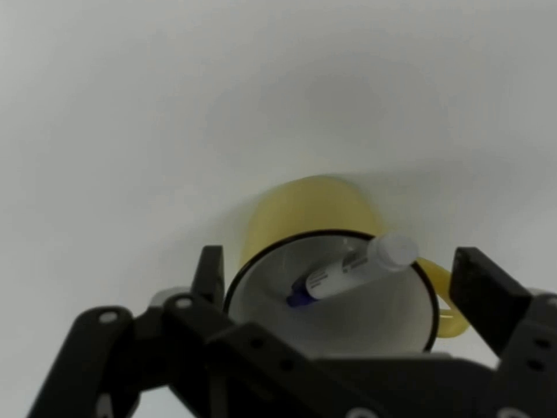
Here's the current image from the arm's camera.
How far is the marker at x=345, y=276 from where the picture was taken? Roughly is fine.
The depth is 7 inches.
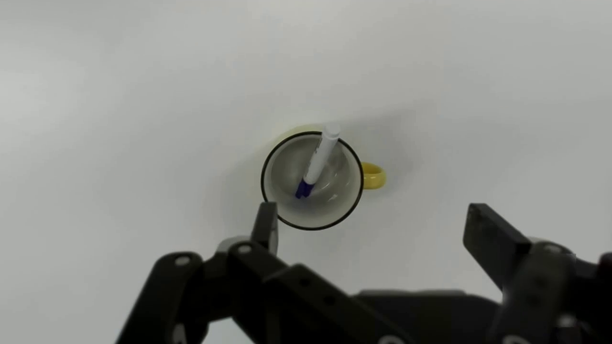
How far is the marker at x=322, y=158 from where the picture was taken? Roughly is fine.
The depth is 13 inches.
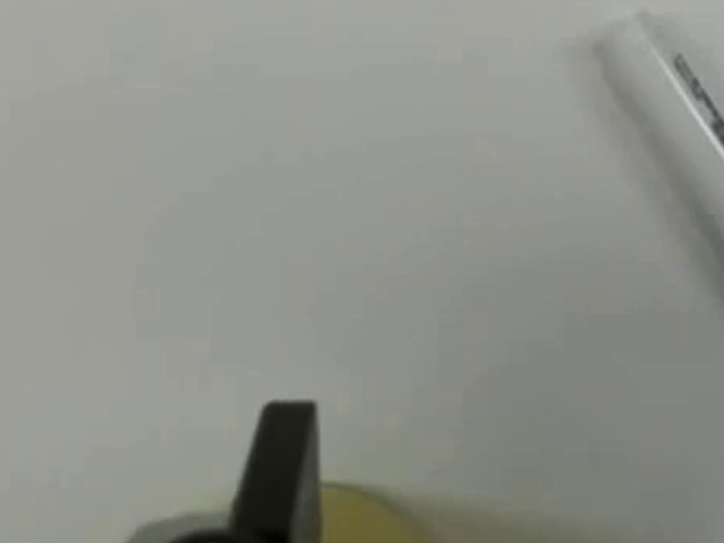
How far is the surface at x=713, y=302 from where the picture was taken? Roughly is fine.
The depth is 11 inches.
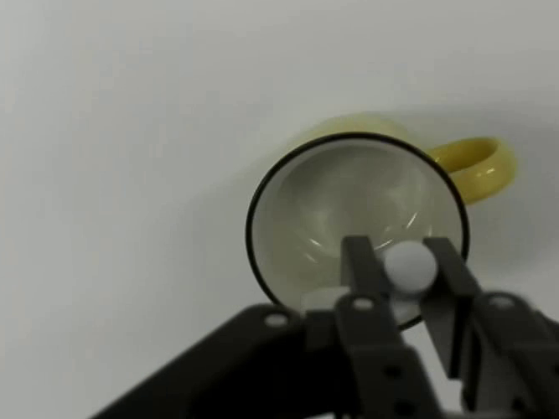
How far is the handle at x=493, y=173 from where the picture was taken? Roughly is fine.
The depth is 11 inches.
